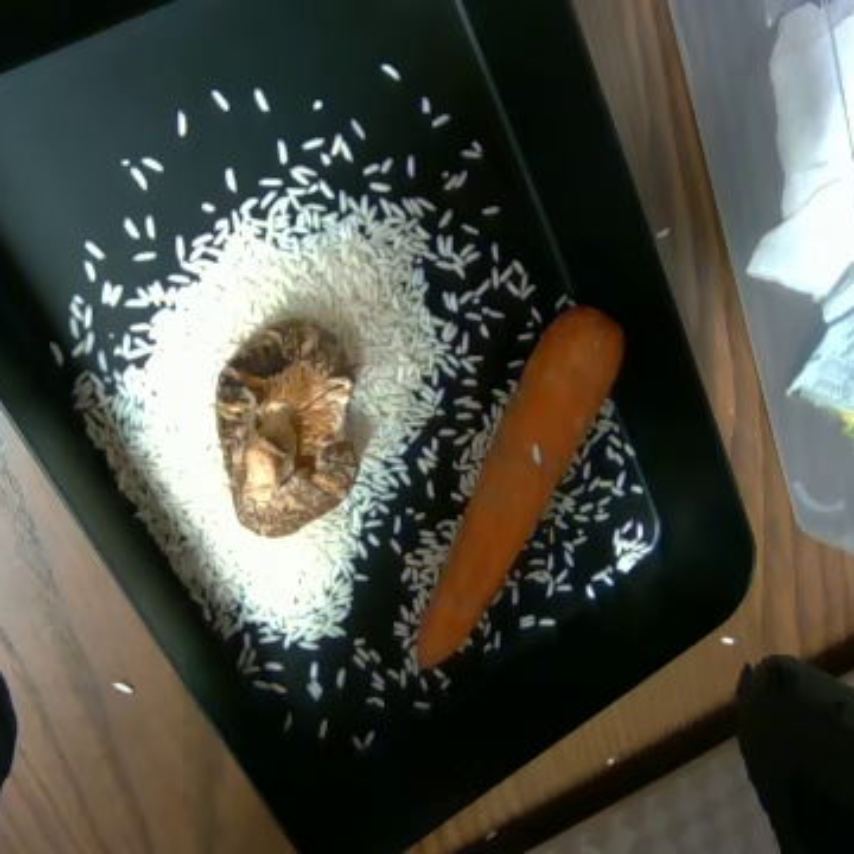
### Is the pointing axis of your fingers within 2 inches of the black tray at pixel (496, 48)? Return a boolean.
False

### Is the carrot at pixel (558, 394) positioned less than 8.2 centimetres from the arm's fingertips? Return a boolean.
False

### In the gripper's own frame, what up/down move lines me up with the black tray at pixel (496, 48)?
Shift 0.073 metres up.

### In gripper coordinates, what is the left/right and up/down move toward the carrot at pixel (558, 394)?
It's 0.060 metres right and 0.029 metres down in the gripper's frame.

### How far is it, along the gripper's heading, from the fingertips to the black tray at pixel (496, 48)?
Around 0.202 metres to go.

